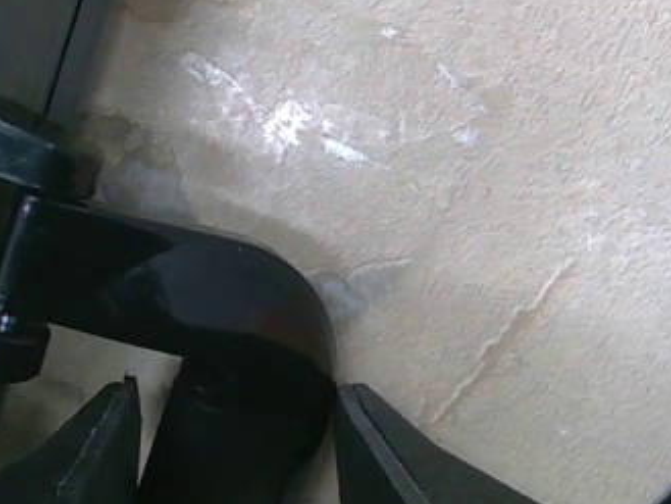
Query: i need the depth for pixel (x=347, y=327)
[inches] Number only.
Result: 6.2
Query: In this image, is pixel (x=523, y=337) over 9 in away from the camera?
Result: No
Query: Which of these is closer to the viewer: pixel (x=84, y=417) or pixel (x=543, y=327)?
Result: pixel (x=84, y=417)
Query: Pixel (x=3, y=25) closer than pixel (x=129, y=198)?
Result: Yes
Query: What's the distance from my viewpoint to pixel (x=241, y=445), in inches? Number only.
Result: 5.5
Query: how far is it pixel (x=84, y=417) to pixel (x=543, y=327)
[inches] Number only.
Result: 3.0
